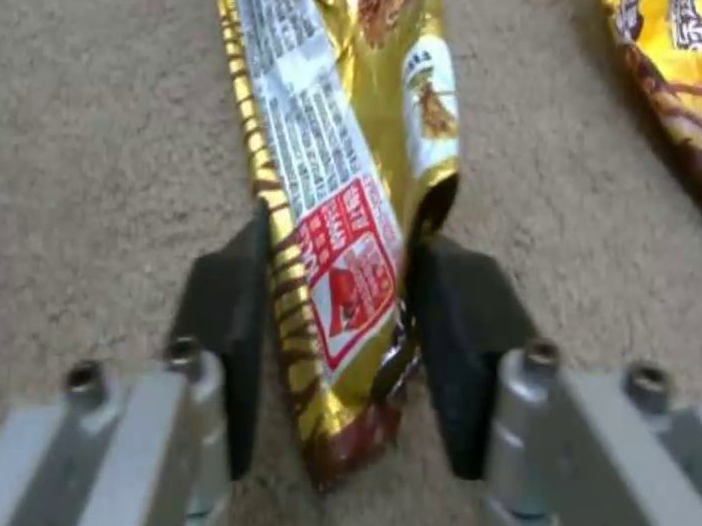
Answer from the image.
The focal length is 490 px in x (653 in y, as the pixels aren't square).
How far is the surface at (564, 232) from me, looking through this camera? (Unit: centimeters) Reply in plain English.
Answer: Relative to the camera, the surface at (564, 232) sits at a depth of 16.7 centimeters.
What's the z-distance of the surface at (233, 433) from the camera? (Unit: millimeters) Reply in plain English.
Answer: The surface at (233, 433) appears at a camera distance of 85 millimeters.
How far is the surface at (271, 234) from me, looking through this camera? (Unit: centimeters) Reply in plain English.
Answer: The surface at (271, 234) has a depth from the camera of 12.6 centimeters.
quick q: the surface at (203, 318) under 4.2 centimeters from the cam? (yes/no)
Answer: No.
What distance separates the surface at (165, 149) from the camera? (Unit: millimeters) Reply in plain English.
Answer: The camera is separated from the surface at (165, 149) by 143 millimeters.
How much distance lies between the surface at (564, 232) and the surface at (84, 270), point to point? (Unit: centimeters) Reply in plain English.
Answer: Between the surface at (564, 232) and the surface at (84, 270), the distance is 14.6 centimeters.
